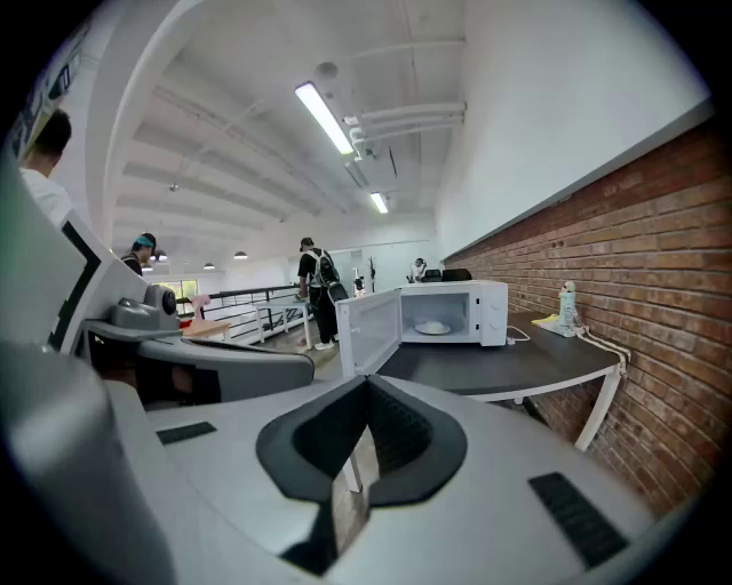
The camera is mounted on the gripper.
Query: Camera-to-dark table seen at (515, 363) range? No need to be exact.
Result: Roughly 0.4 metres from the viewpoint.
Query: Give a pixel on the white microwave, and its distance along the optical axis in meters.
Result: (452, 311), 0.9 metres
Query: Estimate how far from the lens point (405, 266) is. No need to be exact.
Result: Maybe 5.0 metres.
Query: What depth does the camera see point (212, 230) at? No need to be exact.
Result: Depth: 4.1 metres.
